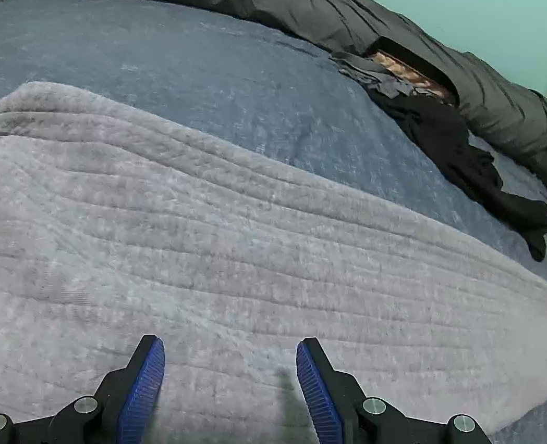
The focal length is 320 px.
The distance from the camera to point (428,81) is seven hundred thirty-nine millimetres.
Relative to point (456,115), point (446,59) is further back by one hundred ninety-eight millimetres.
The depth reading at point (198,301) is one hundred fifty-eight millimetres.
